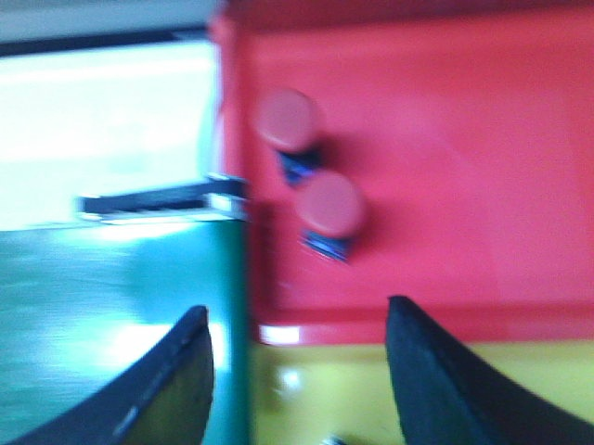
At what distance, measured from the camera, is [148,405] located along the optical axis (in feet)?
0.234

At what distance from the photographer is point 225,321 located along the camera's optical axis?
0.821ft

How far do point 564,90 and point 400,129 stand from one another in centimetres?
12.2

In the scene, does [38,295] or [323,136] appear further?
[323,136]

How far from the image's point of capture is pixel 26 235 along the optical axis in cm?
27.0

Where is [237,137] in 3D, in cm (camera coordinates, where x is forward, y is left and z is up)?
(32.2, 4.0, 5.2)

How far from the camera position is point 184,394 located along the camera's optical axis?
8.9 centimetres

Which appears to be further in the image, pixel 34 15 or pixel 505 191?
pixel 34 15

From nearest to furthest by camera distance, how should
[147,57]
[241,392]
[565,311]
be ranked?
1. [241,392]
2. [565,311]
3. [147,57]

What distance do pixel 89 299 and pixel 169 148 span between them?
141 millimetres

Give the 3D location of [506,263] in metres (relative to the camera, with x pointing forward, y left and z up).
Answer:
(0.312, -0.144, -0.035)

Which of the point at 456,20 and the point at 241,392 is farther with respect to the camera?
the point at 456,20

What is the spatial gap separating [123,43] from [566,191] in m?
0.360

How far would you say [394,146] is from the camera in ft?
1.114

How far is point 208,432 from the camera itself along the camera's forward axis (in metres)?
0.238

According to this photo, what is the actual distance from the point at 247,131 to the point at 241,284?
0.414 ft

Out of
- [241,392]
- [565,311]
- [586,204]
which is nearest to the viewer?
[241,392]

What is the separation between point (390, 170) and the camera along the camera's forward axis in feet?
1.101

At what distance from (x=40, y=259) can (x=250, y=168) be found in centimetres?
14.5

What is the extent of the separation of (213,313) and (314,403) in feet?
0.334

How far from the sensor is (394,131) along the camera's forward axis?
34.2 cm

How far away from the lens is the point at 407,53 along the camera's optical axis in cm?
35.6

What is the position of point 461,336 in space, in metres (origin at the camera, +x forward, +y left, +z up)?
(0.277, -0.101, -0.075)
